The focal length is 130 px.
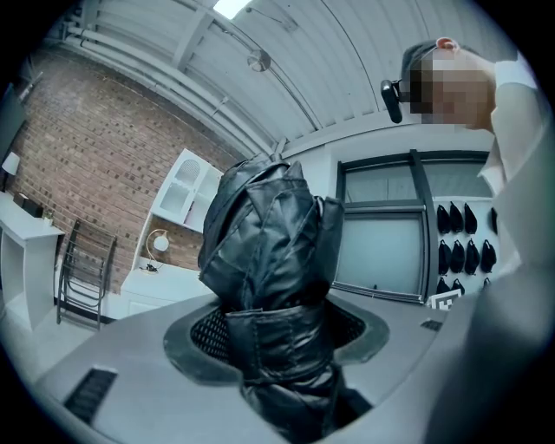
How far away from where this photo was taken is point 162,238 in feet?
3.149

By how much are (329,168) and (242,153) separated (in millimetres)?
1324

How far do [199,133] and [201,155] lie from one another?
12.43 inches

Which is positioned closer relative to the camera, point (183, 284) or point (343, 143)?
point (183, 284)

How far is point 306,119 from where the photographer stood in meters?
1.443

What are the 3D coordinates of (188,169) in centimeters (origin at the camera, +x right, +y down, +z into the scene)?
(-84.1, -50.2, 105.1)

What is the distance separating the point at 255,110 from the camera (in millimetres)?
1456

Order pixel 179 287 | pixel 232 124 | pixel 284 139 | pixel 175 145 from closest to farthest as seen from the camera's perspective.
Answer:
pixel 179 287
pixel 175 145
pixel 232 124
pixel 284 139

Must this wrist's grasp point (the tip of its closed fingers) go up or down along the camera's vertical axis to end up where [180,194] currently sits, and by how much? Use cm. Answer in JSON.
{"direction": "up", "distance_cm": 30.5}

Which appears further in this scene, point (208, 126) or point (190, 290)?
point (208, 126)

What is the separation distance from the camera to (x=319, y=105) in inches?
47.70

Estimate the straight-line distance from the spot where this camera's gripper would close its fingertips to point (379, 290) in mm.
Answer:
1302

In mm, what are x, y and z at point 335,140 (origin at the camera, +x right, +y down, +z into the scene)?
(731, -1051, 1427)

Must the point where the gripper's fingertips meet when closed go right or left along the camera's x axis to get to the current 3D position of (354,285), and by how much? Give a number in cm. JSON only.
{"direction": "right", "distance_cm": 69.3}

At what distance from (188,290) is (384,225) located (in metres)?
1.848

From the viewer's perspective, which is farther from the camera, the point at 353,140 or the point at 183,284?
the point at 353,140

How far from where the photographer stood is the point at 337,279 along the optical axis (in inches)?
47.24

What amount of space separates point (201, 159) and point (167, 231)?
83.9 cm

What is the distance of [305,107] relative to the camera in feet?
4.177

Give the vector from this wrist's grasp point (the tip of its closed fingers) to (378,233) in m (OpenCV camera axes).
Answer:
(0.968, 0.055, 0.973)

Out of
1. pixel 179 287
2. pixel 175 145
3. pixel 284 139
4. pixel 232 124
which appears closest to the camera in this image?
pixel 179 287

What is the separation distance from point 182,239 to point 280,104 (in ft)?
6.599

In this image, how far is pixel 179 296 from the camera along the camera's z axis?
730 mm

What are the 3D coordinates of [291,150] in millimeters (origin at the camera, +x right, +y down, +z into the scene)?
(208, -1056, 1769)

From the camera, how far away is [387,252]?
0.983 metres

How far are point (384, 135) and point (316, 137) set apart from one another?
2.705ft

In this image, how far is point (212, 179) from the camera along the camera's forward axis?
141.8 cm
